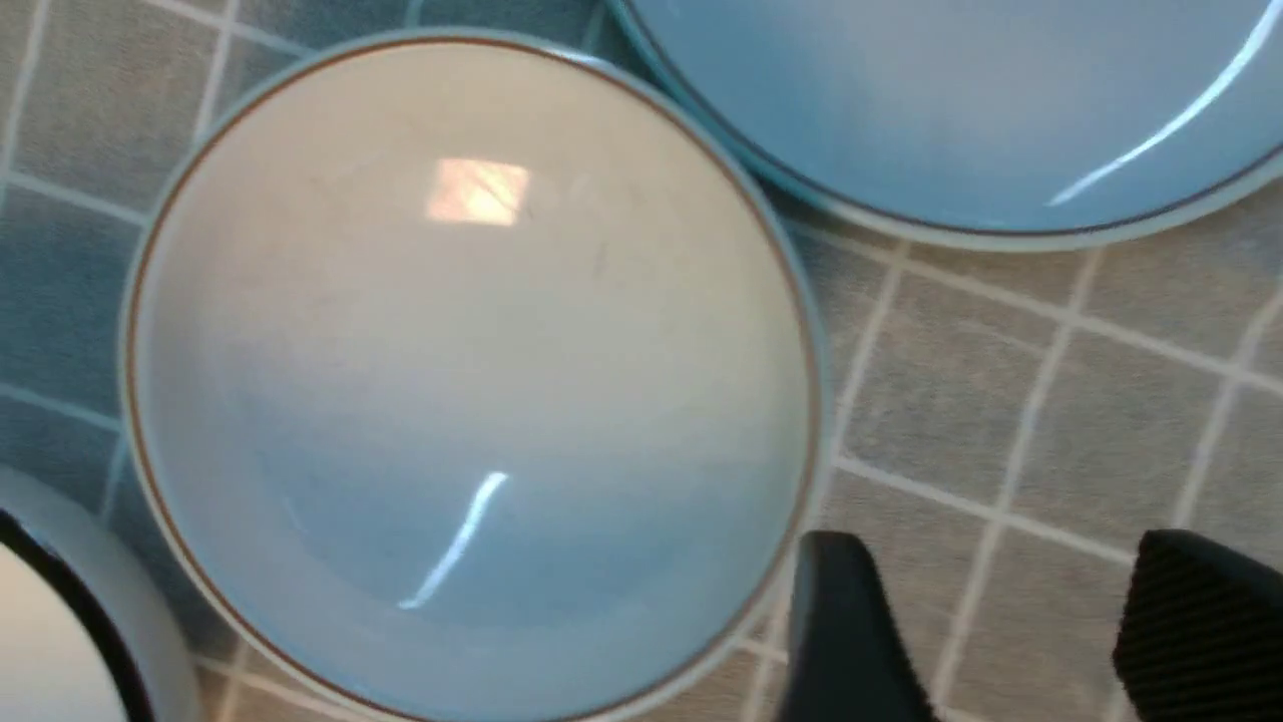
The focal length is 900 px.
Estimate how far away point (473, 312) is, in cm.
20.0
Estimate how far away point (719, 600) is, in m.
0.202
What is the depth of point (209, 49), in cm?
19.6
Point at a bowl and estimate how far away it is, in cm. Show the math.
Position in the image: (471, 370)
Edges: (124, 377), (821, 377)
Apparent size = 821 - 124 = 697 px
True size ≈ 14.3 cm
Depth = focal length × true size / apparent size = 900 × 14.3 / 697 = 18.5 cm
